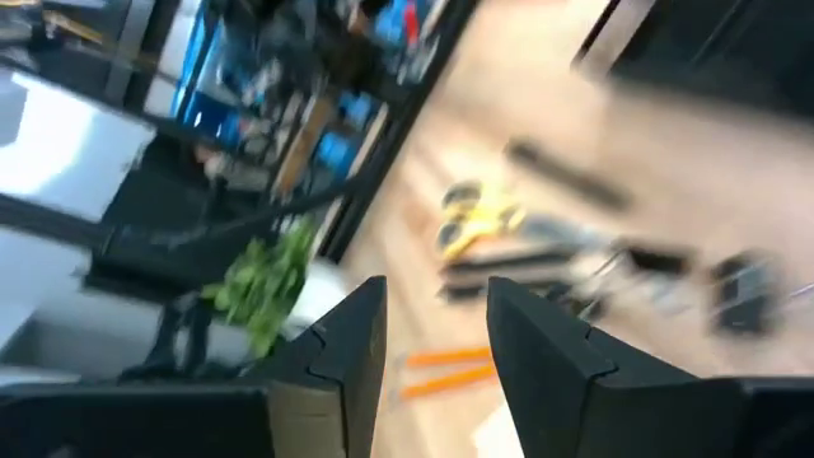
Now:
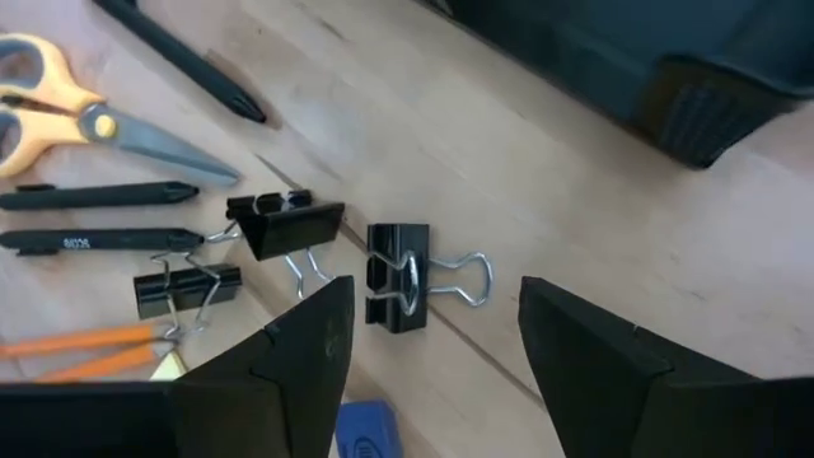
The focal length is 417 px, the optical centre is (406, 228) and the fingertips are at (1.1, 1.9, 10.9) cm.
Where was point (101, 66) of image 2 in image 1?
[513, 190]
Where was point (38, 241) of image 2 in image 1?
[463, 292]
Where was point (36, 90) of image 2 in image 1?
[474, 209]
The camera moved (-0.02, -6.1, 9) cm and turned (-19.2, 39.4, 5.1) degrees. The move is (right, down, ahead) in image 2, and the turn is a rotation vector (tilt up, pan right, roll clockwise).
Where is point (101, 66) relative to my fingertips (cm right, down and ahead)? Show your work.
In image 1: (513, 190)
Lens distortion: small
With the camera's turn undone = (513, 190) rotated by (19.2, -39.4, -5.1) degrees = (192, 27)
Parallax in x = 192 − 101 = 91 px
Pixels from centre = 192 − 406 = -214 px
Depth = (focal length × move right − pixels from centre × move ahead) ÷ parallax = (417 × (-0.02) − (-214) × 9) ÷ 91 = (-8.34 − (-1926)) ÷ 91 = 1917.66 ÷ 91 = 21.1 cm
Right of the camera ≈ -15.7 cm
Down from the camera ≈ -8.3 cm
From the fingertips = (right, down, depth) − fingertips = (-15.7, -8.3, 21.1) − (1.1, 1.9, 10.9) = (-16.8, -10.2, 10.2) cm
Between the fingers? no
